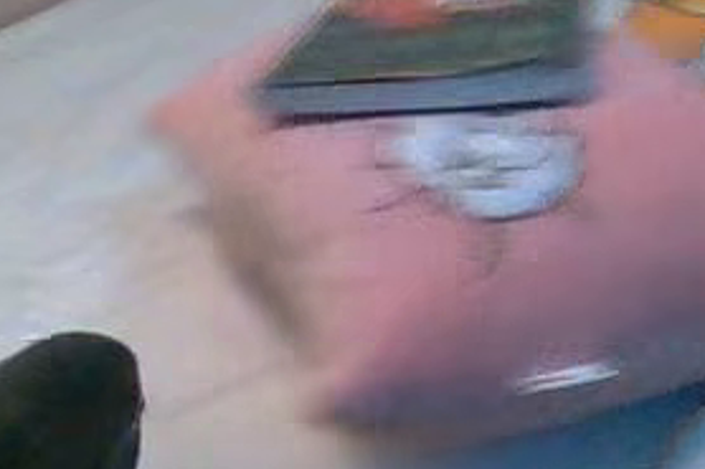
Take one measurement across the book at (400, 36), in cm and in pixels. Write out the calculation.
Physical span ≈ 13.9 cm
Endpoints: (297, 43), (588, 25)
Span in pixels = √((588 - 297)² + (43 - 25)²) = 292 px
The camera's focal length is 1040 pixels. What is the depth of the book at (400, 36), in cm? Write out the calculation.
Distance from the camera = focal length · physical span / span in pixels = 1040 · 13.9 / 292 = 49.5 cm
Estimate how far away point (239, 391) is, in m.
0.50
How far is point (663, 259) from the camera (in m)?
0.38
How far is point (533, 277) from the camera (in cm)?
36.1
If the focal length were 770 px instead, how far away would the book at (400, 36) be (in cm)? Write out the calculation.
Distance from the camera = focal length · physical span / span in pixels = 770 · 13.9 / 292 = 36.7 cm
